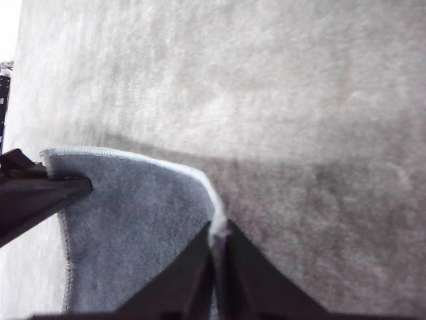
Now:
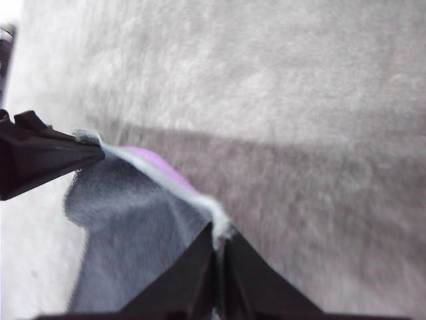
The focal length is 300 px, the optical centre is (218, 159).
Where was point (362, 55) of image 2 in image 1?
[317, 73]
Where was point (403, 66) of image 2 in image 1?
[360, 82]
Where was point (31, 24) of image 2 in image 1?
[23, 61]
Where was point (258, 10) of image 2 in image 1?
[214, 32]
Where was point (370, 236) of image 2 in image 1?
[343, 281]
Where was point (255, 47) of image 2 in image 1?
[214, 70]
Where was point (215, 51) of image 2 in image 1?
[178, 78]
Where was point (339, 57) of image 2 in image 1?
[295, 77]
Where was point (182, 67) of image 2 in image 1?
[149, 95]
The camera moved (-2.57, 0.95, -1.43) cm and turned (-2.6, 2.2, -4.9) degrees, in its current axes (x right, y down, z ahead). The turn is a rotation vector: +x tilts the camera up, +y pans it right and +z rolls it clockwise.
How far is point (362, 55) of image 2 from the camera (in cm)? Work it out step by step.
Same point in image 1: (317, 73)
Lens distortion: small
With the camera's turn undone = (317, 73) rotated by (2.6, -2.2, 4.9) degrees = (313, 68)
Shift in x = 313 - 362 = -49 px
Pixels from centre = 313 - 218 = 95 px
Depth = (focal length · move right - pixels from centre · move ahead) / shift = (300 · (-2.57) - 95 · (-1.43)) / (-49) = (-771 - (-135.85)) / (-49) = -635.15 / (-49) = 13.0 cm
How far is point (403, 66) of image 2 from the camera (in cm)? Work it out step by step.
Same point in image 1: (360, 82)
Lens distortion: small
With the camera's turn undone = (360, 82) rotated by (2.6, -2.2, 4.9) degrees = (354, 81)
Shift in x = 354 - 403 = -49 px
Pixels from centre = 354 - 218 = 136 px
Depth = (focal length · move right - pixels from centre · move ahead) / shift = (300 · (-2.57) - 136 · (-1.43)) / (-49) = (-771 - (-194.48)) / (-49) = -576.52 / (-49) = 11.8 cm
